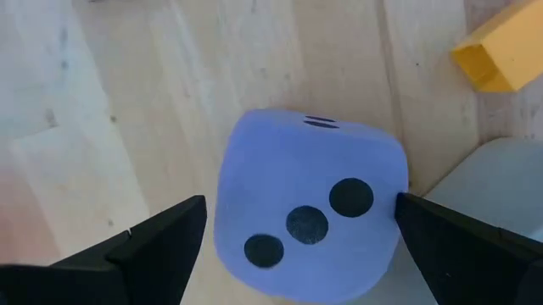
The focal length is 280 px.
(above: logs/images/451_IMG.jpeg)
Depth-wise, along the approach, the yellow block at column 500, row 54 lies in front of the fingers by 4.2cm.
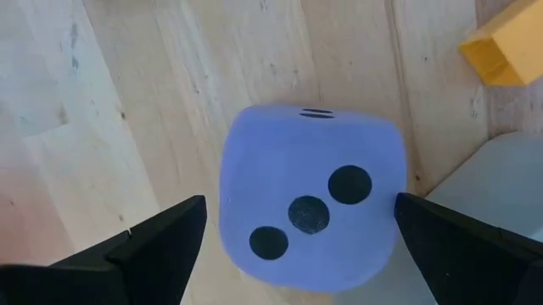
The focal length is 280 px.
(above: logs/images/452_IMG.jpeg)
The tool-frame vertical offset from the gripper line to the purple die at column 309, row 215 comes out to 0.6cm down.
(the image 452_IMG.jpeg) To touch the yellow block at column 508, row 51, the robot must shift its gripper 10.3cm to the right, 5.8cm up and 4.4cm forward.
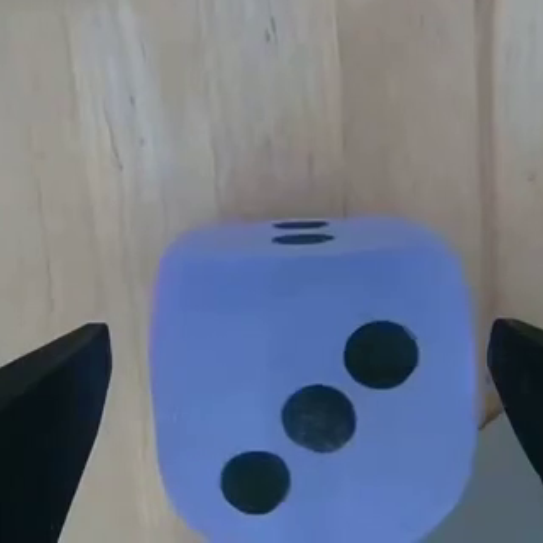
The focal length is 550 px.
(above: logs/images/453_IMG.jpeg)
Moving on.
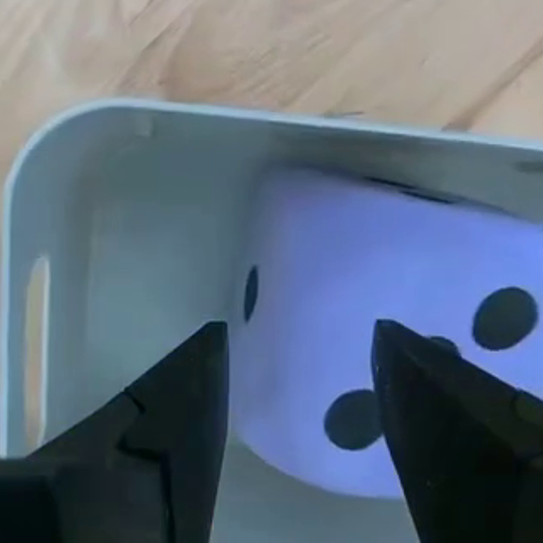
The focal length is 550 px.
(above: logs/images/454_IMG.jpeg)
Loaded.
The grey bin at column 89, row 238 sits 11.1cm from the gripper's fingertips.
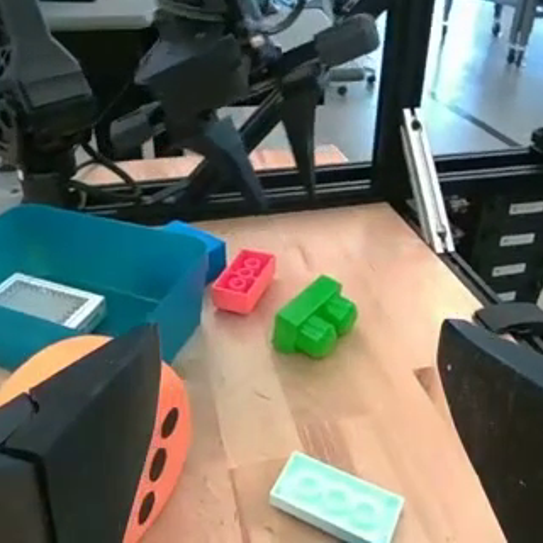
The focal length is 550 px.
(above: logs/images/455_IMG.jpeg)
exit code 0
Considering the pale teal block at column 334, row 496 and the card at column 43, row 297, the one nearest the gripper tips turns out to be the pale teal block.
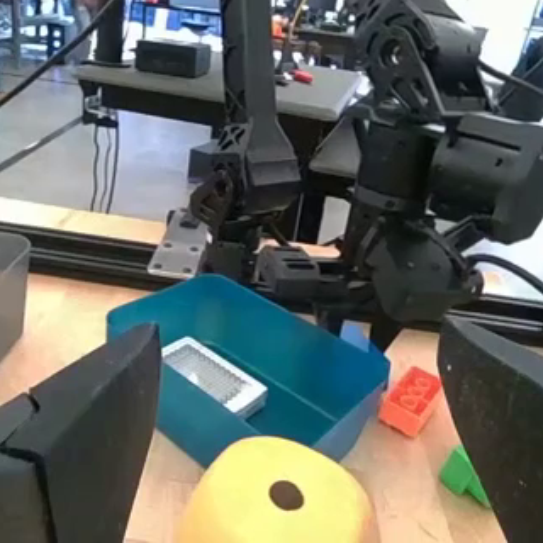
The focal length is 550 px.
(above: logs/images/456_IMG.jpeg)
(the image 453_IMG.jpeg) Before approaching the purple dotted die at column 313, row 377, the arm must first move 0.5cm to the right and 1.7cm down.
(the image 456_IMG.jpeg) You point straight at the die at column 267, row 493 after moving 0.0cm to the left and 14.0cm down.
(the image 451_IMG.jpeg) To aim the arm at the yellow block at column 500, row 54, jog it 9.8cm to the right and 5.6cm up.
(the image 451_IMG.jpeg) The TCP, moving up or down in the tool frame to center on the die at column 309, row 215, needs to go 0.4cm down.
